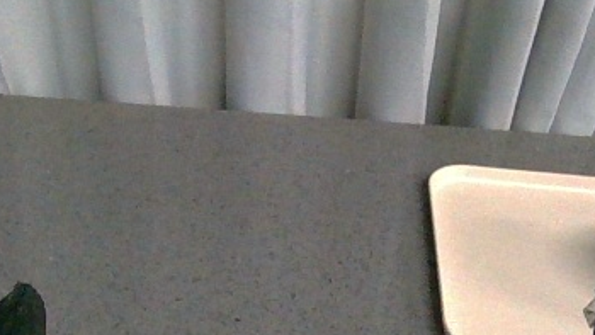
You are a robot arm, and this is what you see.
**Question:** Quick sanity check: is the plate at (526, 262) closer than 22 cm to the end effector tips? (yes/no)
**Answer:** no

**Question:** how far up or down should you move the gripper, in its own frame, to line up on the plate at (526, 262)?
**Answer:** down 23.9 cm

